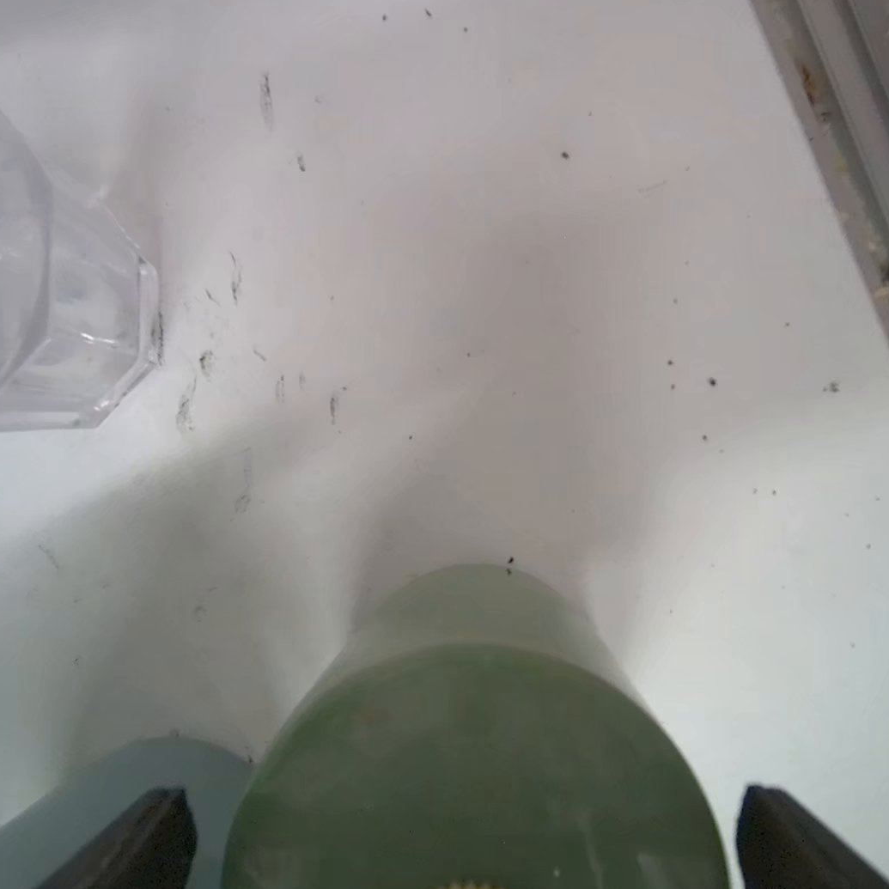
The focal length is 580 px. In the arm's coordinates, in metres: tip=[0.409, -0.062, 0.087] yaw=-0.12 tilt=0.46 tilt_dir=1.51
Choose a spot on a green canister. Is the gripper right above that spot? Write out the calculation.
Green canister: at (490, 684)
Going straight down, the gripper lands at: (462, 819)
Error right in the picture ≈ 0.004 m
Error up in the picture ≈ 0.024 m
Picture right, in the arm's axes = (cos(yaw), sin(yaw)) = (cos(-0.12), sin(-0.12)) = (0.993, -0.120)
Picture up, in the arm's axes = (-sin(yaw), cos(yaw)) = (0.120, 0.993)
Move = error right × picture right + error up × picture up = 0.004 × (0.993, -0.120) + 0.024 × (0.120, 0.993) = (0.007, 0.023) m
New position = tip + move = (0.409, -0.062) + (0.007, 0.023) = (0.416, -0.039) m
Distance to move = √(0.007² + 0.023²) = 0.024 m
Lined up (within 0.02 m)? 0.024 ≥ 0.02, so no
